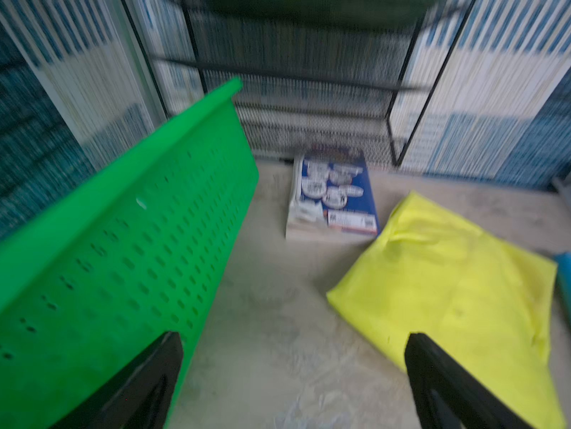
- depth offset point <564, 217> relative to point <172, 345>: 0.275 metres
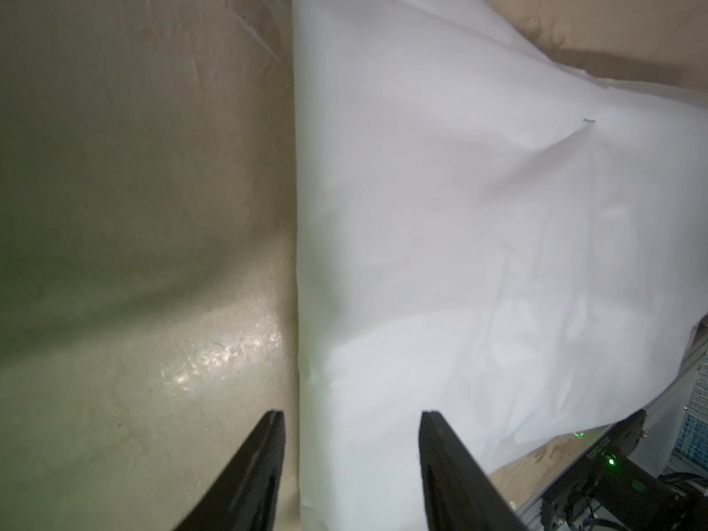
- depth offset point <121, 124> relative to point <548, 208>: -0.055 metres
